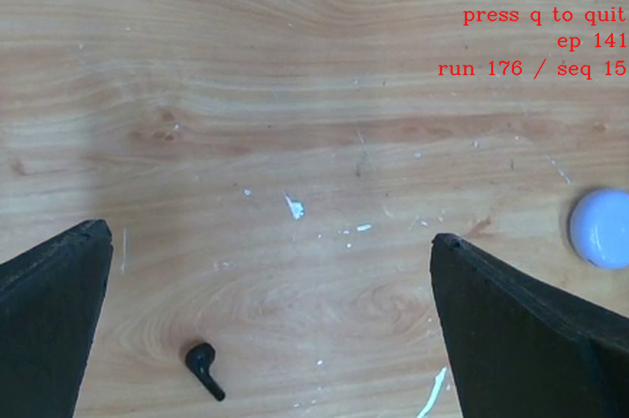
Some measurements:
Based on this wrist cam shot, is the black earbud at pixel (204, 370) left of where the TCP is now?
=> Yes
